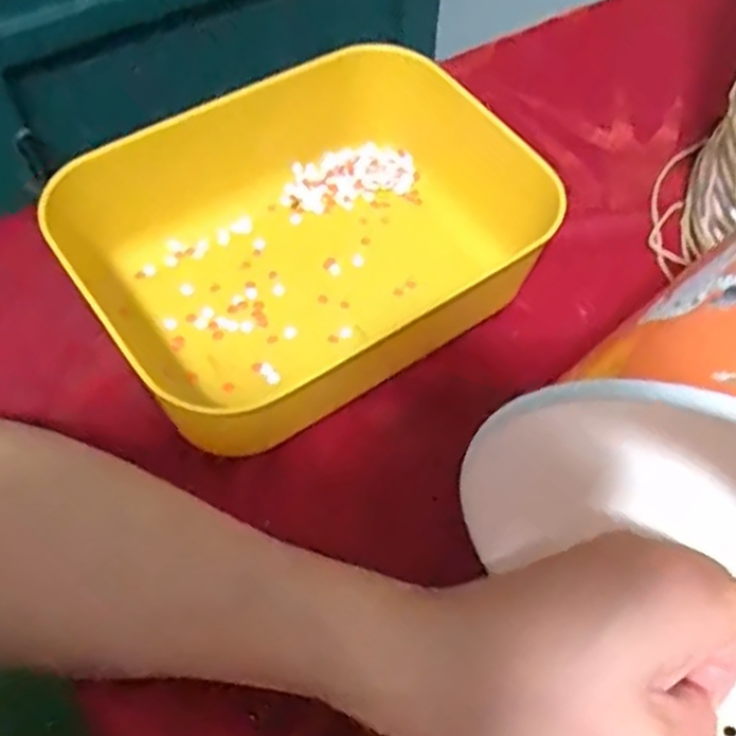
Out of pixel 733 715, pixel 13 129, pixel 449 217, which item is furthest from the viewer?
pixel 449 217

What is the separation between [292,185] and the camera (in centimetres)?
41.7

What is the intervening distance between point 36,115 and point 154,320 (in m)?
0.094

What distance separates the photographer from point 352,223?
40.5 centimetres

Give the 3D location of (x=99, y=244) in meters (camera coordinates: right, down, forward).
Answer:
(-0.120, -0.055, 0.369)

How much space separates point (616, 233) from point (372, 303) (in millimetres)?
133

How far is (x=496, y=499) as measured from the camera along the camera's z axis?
11.36 inches

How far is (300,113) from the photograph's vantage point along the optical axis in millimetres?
397

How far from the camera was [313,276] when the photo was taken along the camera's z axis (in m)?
0.383

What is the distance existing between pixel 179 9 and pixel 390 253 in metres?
0.138

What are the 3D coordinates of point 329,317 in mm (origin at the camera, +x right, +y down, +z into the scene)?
(-17, -23, 374)

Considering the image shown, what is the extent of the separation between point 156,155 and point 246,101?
4.9 centimetres

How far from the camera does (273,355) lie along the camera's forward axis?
362 mm

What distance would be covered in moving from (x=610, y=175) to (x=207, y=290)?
21.6 centimetres

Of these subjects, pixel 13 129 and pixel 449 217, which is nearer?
pixel 13 129

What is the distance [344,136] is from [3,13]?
0.186 metres

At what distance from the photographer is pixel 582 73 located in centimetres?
48.0

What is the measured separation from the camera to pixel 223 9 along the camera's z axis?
14.07 inches

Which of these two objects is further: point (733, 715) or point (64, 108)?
point (64, 108)

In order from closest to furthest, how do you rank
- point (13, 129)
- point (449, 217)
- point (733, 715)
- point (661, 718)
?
1. point (661, 718)
2. point (733, 715)
3. point (13, 129)
4. point (449, 217)

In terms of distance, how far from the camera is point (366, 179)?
418mm

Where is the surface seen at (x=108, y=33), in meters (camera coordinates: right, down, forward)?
(-0.099, -0.128, 0.317)

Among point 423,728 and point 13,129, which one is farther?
point 13,129
